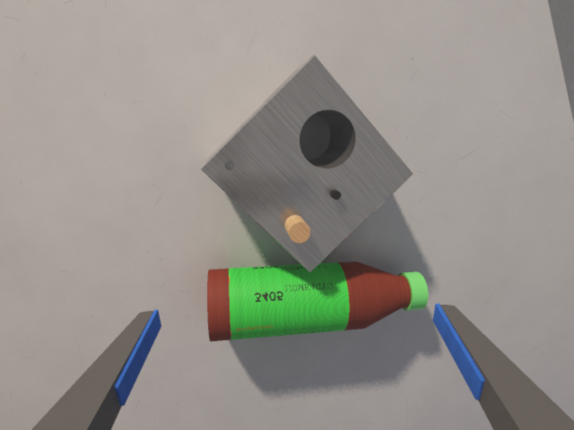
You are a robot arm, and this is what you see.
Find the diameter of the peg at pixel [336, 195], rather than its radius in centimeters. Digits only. 0.6
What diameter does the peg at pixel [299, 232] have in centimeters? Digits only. 1.3
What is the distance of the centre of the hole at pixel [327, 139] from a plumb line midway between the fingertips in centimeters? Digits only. 6.8
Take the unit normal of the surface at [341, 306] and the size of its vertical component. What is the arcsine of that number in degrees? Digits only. 80
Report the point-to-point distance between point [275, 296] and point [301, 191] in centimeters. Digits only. 7.8
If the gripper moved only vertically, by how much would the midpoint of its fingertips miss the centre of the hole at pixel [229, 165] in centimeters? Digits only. 4.7
